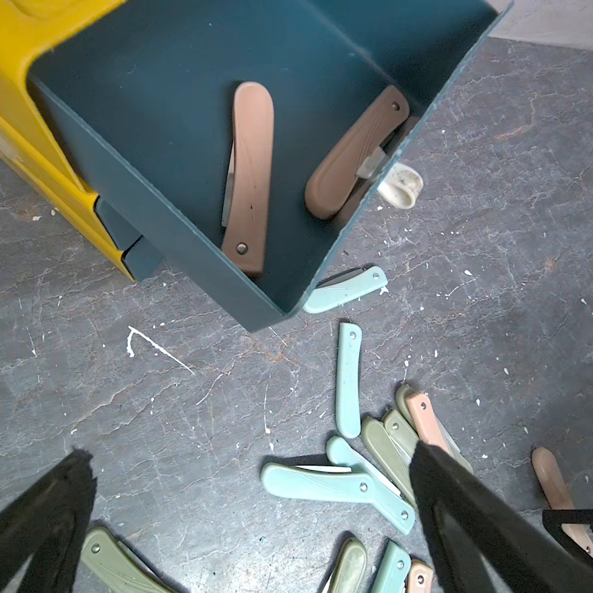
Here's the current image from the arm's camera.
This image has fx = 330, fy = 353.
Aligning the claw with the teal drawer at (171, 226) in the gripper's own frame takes 0.029 m to the left and 0.053 m up.
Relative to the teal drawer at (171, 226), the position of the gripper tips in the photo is lower.
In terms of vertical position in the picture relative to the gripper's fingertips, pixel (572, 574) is further down.
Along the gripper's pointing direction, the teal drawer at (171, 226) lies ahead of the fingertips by 0.047 m.
